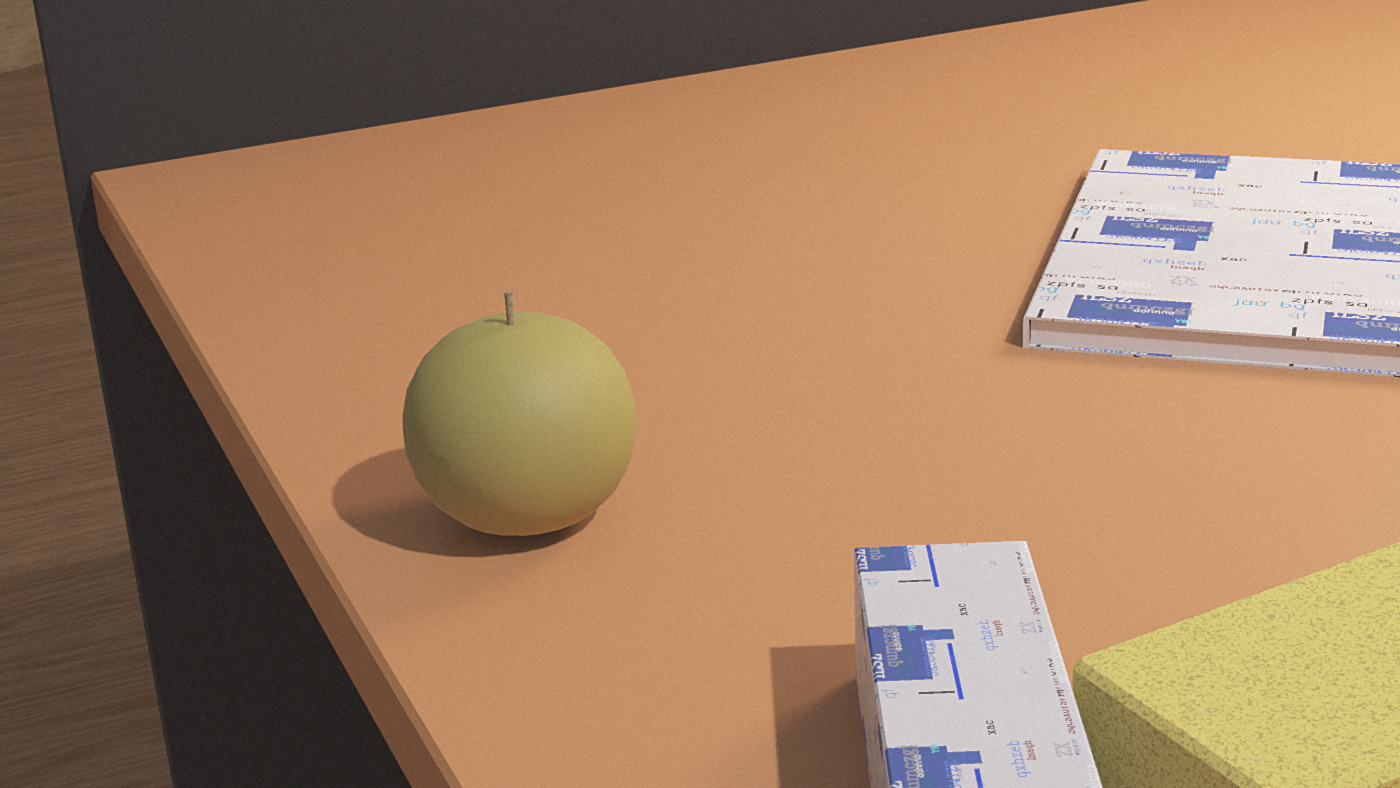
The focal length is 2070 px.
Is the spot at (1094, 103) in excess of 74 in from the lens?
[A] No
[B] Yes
A
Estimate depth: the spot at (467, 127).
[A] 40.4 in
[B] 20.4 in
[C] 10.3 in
A
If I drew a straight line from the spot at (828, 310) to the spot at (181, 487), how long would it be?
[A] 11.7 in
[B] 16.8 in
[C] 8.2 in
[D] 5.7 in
B
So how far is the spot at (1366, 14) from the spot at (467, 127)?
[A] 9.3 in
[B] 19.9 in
B
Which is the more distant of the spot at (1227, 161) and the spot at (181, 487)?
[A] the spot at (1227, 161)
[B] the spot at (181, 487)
B
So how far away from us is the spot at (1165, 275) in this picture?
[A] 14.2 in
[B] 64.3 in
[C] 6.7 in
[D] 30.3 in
D
